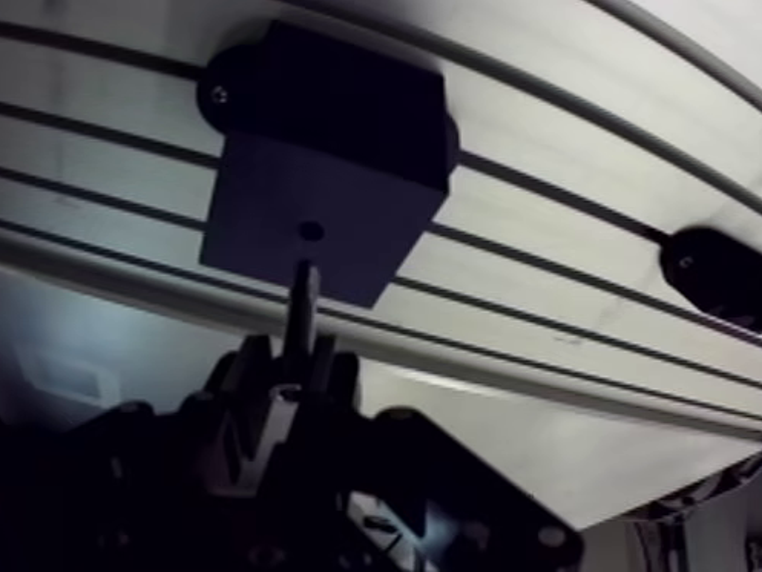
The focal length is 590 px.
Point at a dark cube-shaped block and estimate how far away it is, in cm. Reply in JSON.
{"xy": [325, 112], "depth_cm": 18.9}
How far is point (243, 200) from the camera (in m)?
0.195
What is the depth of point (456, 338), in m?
0.394
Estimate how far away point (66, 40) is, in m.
0.213
